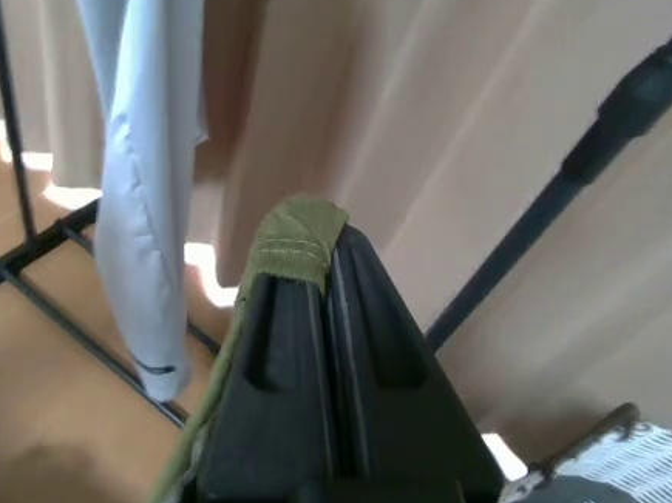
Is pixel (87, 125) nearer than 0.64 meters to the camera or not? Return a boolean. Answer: False
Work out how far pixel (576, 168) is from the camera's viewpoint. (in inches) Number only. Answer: 14.6
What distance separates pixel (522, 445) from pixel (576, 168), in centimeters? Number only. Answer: 82.5
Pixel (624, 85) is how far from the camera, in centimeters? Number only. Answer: 32.9
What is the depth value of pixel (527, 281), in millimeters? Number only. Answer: 780
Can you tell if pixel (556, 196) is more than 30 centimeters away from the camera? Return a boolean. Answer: True
